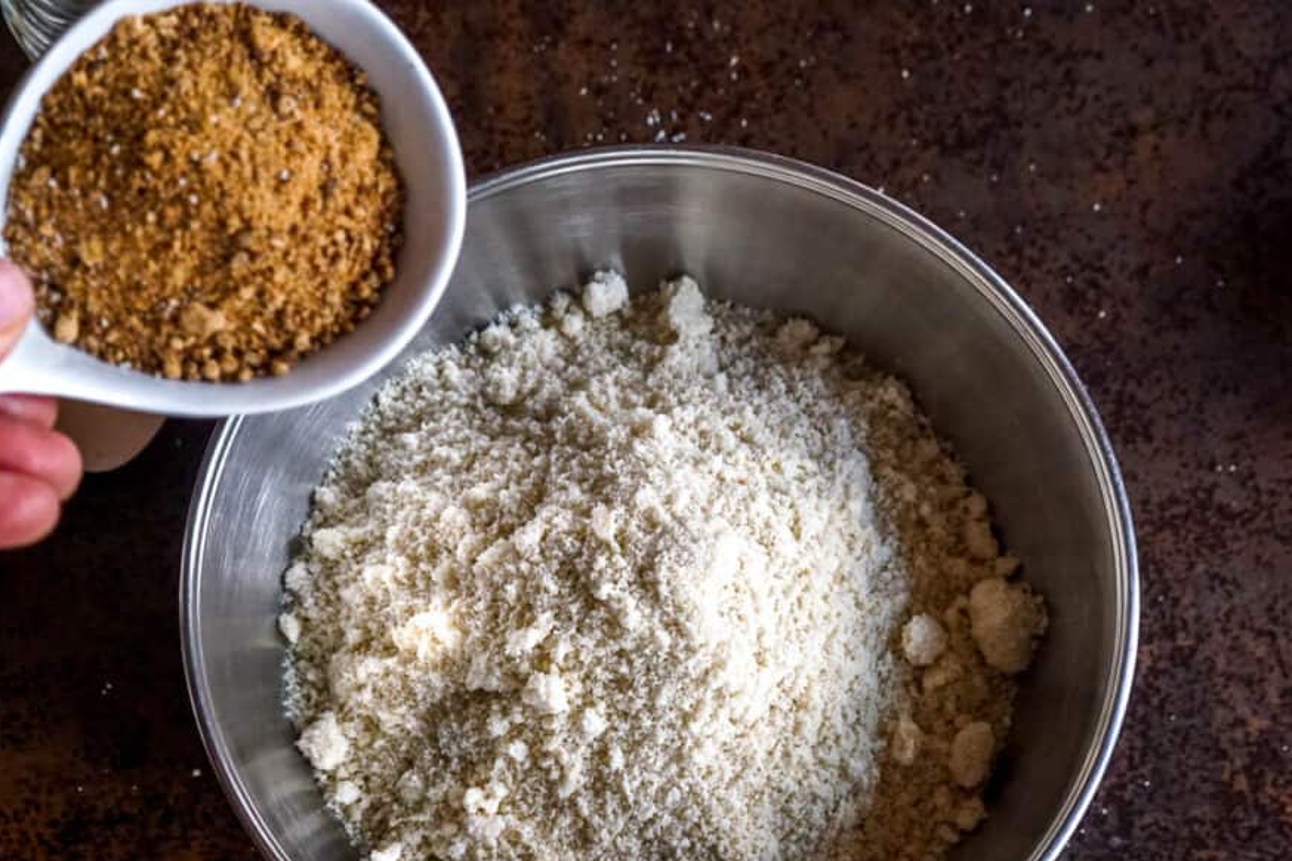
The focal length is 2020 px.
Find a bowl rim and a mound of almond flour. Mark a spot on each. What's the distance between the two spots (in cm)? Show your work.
Bowl rim: at (1081, 775), depth ≈ 48.7 cm
Mound of almond flour: at (650, 638), depth ≈ 50.4 cm
Difference in the image plane ≈ 10.8 cm
Depth difference = 50.4 − 48.7 = 1.7 cm
Straight-line distance = √(difference in the image plane² + depth difference²) = √(10.8² + 1.7²) = 10.9 cm
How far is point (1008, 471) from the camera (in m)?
0.537
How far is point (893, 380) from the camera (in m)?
0.551
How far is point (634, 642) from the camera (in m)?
0.505
